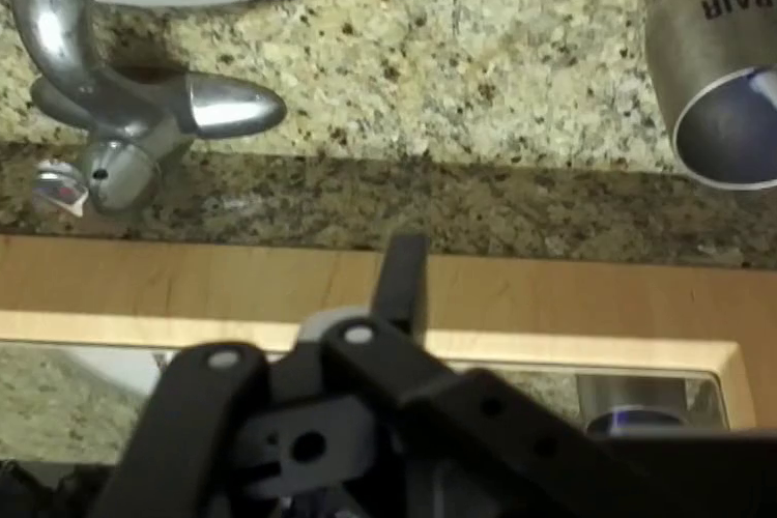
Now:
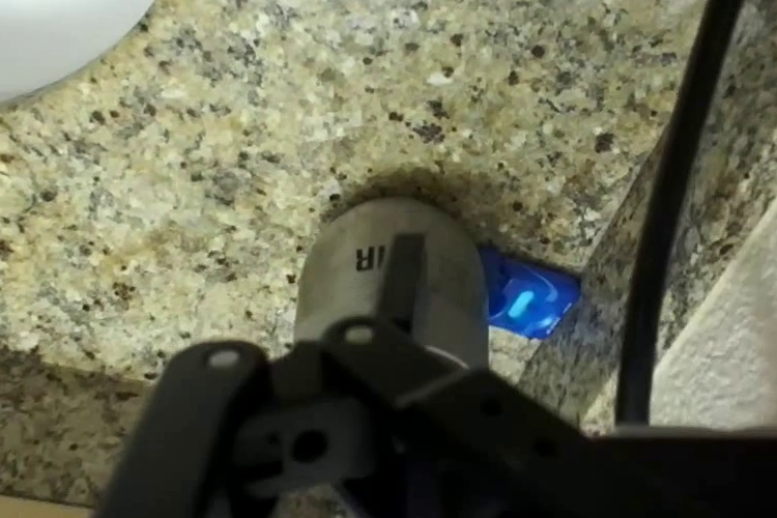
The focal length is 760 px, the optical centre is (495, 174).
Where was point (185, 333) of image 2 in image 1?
[540, 118]
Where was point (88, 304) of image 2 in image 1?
[461, 107]
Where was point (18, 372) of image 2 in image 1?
[419, 171]
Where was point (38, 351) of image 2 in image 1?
[429, 153]
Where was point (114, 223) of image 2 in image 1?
[473, 34]
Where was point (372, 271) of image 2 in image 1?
[722, 17]
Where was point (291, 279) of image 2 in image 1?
[624, 53]
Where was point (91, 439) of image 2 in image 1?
[490, 211]
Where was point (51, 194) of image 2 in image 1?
[422, 19]
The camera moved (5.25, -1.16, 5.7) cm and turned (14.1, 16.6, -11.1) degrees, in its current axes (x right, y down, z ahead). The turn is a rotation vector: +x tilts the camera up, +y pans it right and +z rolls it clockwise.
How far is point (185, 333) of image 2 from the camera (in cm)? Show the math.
In image 1: (540, 118)
Lens distortion: small
Corrected for the turn = (540, 118) rotated by (-14.1, -16.6, 11.1) degrees = (308, 296)
Disparity in x = 308 − 185 = 123 px
Pixels from centre = 308 − 495 = -187 px
Depth = (focal length × move right − pixels from centre × move ahead) / disparity = (760 × 5.25 − (-187) × 5.7) / 123 = (3990 − (-1065.9)) / 123 = 5055.9 / 123 = 41.1 cm
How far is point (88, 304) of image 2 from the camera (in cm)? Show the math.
In image 1: (461, 107)
Lens distortion: small
Corrected for the turn = (461, 107) rotated by (-14.1, -16.6, 11.1) degrees = (226, 269)
Disparity in x = 226 − 88 = 138 px
Pixels from centre = 226 − 495 = -269 px
Depth = (focal length × move right − pixels from centre × move ahead) / disparity = (760 × 5.25 − (-269) × 5.7) / 138 = (3990 − (-1533.3)) / 138 = 5523.3 / 138 = 40.0 cm
